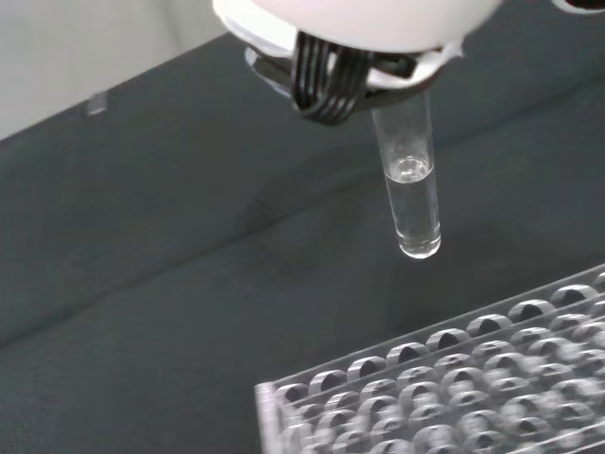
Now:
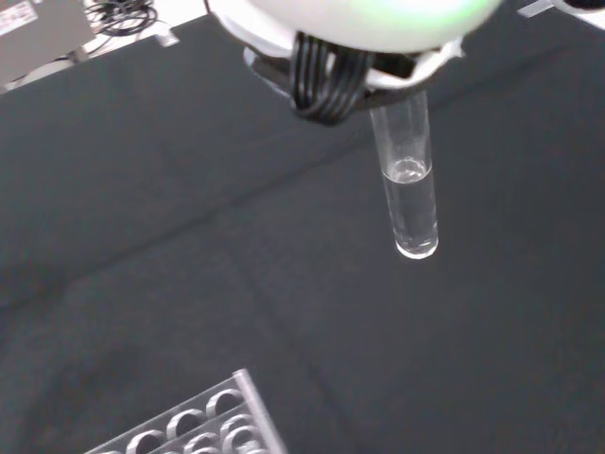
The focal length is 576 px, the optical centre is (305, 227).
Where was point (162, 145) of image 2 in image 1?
[495, 25]
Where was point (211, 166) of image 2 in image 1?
[556, 45]
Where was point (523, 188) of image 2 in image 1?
out of view
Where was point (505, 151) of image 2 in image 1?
out of view
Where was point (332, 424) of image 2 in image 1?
out of view
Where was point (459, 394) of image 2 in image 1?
out of view
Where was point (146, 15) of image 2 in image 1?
out of view
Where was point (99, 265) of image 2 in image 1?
[448, 142]
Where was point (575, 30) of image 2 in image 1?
out of view
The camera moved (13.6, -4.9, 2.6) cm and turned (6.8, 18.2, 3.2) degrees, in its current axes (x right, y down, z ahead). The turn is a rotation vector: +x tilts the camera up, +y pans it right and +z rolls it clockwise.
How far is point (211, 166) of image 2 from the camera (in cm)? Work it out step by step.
Same point in image 1: (556, 45)
Lens distortion: small
Without the rotation = (556, 45) rotated by (-6.8, -18.2, -3.2) degrees = (347, 122)
Parallax in x = 347 - 211 = 136 px
Pixels from centre = 347 - 305 = 42 px
Depth = (focal length * move right - pixels from centre * move ahead) / parallax = (576 * 13.6 - 42 * 2.6) / 136 = (7833.6 - 109.2) / 136 = 7724.4 / 136 = 56.8 cm
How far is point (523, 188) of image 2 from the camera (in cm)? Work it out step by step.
Same point in image 1: out of view, so can't triangulate
Depth: about 51.3 cm
